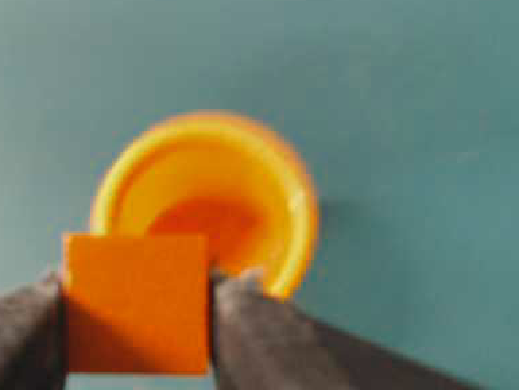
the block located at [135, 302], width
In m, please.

About 0.023 metres

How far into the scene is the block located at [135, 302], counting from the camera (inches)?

About 5.7 inches

